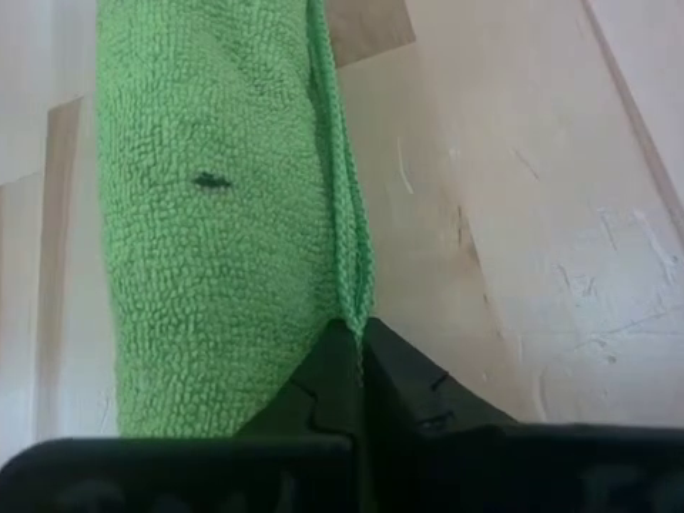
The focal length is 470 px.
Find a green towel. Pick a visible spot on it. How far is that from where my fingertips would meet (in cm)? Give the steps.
Where the fingertips would meet: pixel (345, 338), depth ≈ 10.9 cm
Green towel: pixel (238, 255), depth ≈ 11.3 cm
Forward = object depth - fingertip depth = 11.3 - 10.9 = 0.4 cm
Right of the fingertips ≈ -2.5 cm
Down from the fingertips ≈ -1.9 cm
Total distance = √(forward² + right² + down²) = √(0.4² + (-2.5)² + (-1.9)²) = 3.2 cm
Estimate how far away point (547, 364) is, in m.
0.100
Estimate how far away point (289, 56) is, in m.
0.132
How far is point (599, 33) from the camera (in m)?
0.117
